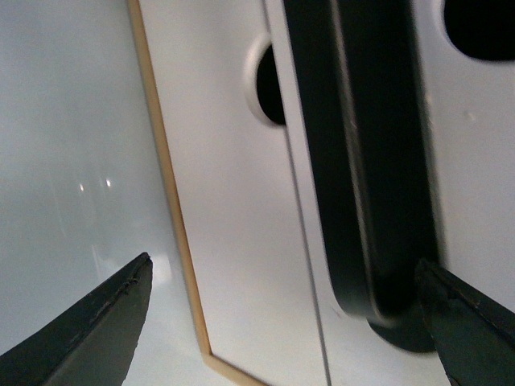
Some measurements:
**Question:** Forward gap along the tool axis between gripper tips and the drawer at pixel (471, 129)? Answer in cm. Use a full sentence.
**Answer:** Measured along the approach axis, the fingertips are short of the drawer at pixel (471, 129) by 1.1cm.

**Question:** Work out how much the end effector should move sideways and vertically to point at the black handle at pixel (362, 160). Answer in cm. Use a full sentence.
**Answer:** Aligning the claw with the black handle at pixel (362, 160) in the end effector's frame takes 2.0cm right and 3.6cm up.

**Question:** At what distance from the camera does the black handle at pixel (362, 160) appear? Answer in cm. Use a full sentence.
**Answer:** The range from the camera to the black handle at pixel (362, 160) is 8.4cm.

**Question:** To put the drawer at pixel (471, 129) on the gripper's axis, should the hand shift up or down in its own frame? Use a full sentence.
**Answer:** In the end effector's frame, pointing straight at the drawer at pixel (471, 129) requires the gripper to move up.

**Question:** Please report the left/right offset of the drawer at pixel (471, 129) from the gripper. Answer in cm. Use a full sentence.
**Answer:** In the left-right direction, the drawer at pixel (471, 129) is displaced from the claw by 5.2cm right.

